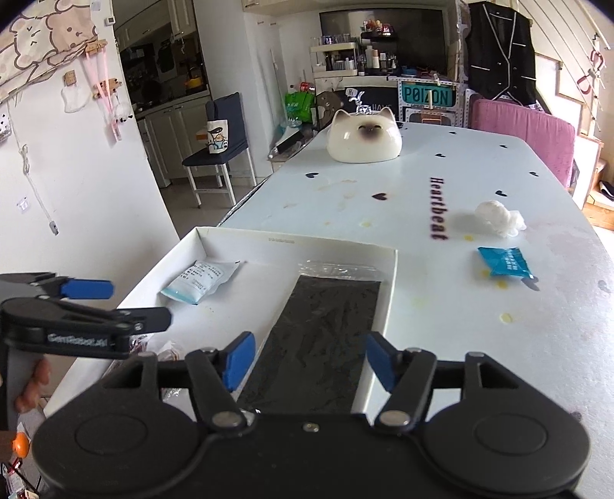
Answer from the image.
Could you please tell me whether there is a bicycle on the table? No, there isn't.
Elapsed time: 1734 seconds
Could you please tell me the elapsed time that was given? The elapsed time given is 1734 seconds.
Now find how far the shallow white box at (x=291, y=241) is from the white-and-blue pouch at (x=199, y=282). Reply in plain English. Somewhere around 119 mm.
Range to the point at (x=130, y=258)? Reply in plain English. Looks like 1153 mm.
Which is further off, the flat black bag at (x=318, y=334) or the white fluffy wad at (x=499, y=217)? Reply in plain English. the white fluffy wad
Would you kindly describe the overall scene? A black gripper with blue tips is in front of a long white table in a home-like room. A shallow white box on the table holds a flat black item and a small packet, and a blue packet, a white wad and a rounded cream object with an animal-like face sit farther along. Behind the table are a pink seat, a dark chair, shelves and a doorway to a kitchen area.
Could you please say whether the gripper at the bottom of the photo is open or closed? It is open.
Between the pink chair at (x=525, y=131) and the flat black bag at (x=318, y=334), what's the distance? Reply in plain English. Approximately 1785 mm.
